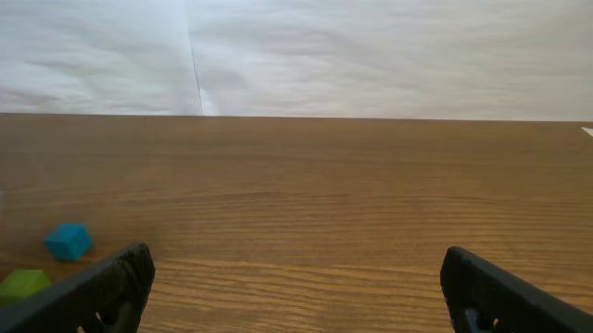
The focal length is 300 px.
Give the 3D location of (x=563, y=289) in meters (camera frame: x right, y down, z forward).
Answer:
(0.256, 0.114, 0.288)

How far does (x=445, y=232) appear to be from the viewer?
352 mm

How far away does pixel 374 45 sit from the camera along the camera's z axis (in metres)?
0.549

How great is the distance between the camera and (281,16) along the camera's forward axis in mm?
532

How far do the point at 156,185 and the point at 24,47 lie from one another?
17.93 inches

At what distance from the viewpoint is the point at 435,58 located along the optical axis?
0.554 meters

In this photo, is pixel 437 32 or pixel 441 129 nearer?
pixel 437 32

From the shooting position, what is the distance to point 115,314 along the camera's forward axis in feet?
0.281

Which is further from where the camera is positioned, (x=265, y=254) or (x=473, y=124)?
(x=473, y=124)

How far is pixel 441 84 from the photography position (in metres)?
0.579

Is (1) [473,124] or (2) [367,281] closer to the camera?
(2) [367,281]

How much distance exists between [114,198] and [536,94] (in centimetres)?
75.6

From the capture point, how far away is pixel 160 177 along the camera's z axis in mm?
455

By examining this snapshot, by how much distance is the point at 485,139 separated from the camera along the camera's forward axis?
547mm

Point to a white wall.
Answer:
(372,55)

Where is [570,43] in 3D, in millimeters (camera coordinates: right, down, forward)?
(482, -221, 528)

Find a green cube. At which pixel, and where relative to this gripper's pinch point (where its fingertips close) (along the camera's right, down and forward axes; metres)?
(26, 283), offset (-0.234, 0.069, 0.163)

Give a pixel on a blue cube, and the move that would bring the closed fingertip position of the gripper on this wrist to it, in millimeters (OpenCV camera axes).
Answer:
(69, 241), offset (-234, 44, 212)

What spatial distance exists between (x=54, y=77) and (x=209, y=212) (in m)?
0.522

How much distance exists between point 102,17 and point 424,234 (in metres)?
0.653
